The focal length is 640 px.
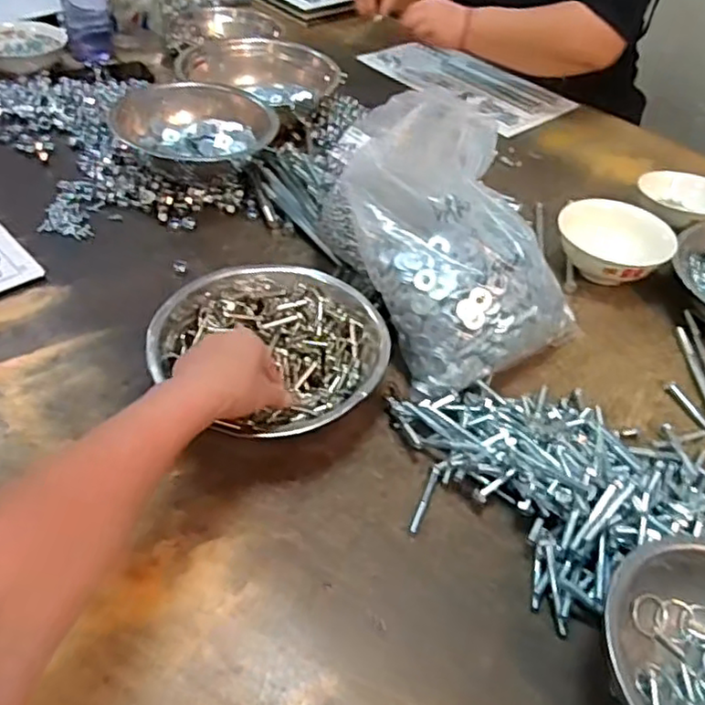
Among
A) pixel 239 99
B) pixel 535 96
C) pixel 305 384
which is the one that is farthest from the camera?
pixel 535 96

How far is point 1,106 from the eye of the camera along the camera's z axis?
40.22 inches

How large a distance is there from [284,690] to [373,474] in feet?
0.644

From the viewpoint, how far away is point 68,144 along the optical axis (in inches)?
37.32

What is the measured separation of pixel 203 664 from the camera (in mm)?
447

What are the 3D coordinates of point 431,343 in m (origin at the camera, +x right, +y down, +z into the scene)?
(0.077, -0.008, 0.631)

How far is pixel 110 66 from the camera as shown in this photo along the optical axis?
3.823 feet

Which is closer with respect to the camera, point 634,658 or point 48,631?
point 48,631

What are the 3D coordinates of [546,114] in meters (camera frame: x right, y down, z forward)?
(0.360, -0.442, 1.197)

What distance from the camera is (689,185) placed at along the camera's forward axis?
0.938m

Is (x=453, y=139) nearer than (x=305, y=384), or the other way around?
(x=305, y=384)

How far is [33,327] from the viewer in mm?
673

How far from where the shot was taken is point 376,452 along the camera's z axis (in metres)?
0.601

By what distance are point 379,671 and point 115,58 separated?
3.789 feet

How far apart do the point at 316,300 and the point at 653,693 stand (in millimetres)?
437

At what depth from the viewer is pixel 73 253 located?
2.515 feet

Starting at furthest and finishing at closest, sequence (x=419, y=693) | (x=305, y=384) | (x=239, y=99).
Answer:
(x=239, y=99) > (x=305, y=384) > (x=419, y=693)

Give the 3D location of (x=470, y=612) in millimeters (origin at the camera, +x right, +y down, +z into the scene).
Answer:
(92, 202, 502)

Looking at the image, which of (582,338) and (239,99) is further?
(239,99)

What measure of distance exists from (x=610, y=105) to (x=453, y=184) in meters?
0.884

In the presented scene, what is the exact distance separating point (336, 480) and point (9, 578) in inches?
12.58

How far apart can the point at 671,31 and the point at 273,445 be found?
1.987 meters

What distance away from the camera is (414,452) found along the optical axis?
0.607 meters
